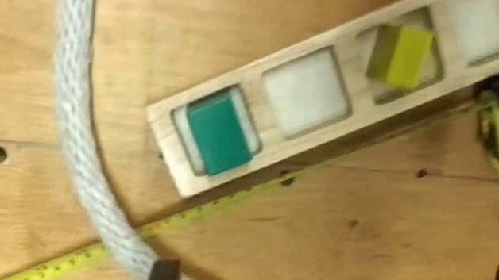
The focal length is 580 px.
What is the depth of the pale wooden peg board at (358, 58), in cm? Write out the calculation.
Real size ≈ 5.2 cm
Endpoints: (345, 24), (383, 118)
Size in pixels = √((383 - 345)² + (118 - 24)²) = 101 px
Depth = focal length · real size / size in pixels = 580 · 5.2 / 101 = 29.9 cm
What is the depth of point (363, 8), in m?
0.298
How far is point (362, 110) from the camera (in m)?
0.304
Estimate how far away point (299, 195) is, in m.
0.330
